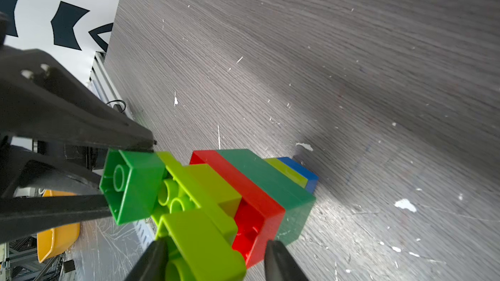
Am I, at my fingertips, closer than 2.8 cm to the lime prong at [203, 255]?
Yes
